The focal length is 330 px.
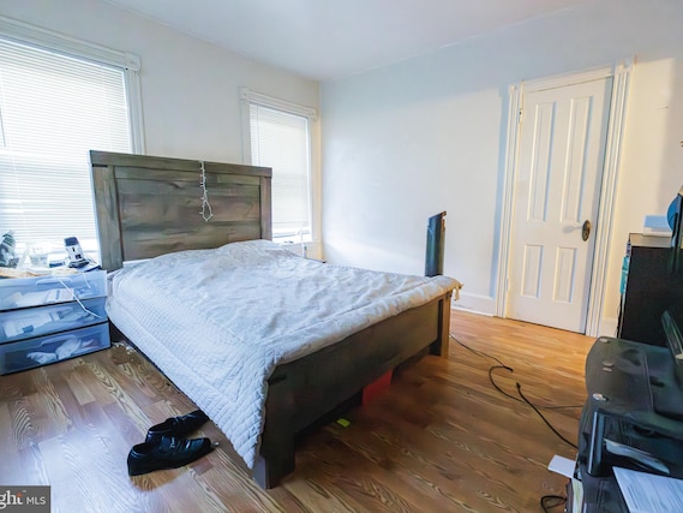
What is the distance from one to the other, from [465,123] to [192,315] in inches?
117

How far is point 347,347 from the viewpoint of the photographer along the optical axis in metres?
1.61

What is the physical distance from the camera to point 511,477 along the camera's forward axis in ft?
4.50

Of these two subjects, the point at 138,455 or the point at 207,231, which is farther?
the point at 207,231

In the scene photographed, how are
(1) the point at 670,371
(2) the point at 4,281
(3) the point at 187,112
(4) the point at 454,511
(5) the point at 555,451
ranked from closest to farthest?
(1) the point at 670,371 → (4) the point at 454,511 → (5) the point at 555,451 → (2) the point at 4,281 → (3) the point at 187,112

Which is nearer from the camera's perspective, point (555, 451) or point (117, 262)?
point (555, 451)

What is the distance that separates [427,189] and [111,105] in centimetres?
294

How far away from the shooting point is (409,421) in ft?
5.69

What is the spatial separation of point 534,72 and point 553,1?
0.49m

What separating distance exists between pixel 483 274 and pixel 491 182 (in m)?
0.91

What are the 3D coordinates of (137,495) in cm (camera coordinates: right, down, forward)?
(-78, 91, 130)

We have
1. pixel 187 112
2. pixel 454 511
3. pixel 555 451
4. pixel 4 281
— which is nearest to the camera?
pixel 454 511

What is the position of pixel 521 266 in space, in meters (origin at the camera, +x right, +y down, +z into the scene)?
(1.70, 0.09, 3.11)

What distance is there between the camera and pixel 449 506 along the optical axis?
4.08ft

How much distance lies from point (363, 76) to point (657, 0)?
256 centimetres

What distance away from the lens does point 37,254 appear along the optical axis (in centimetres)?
248

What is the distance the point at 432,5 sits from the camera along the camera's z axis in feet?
8.40

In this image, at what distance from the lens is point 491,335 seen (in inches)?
111

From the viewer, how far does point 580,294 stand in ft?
9.26

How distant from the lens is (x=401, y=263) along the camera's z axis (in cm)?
391

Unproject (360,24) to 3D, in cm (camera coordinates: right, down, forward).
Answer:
(17, -197, 285)

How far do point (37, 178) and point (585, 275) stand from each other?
431cm

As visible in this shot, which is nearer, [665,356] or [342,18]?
[665,356]
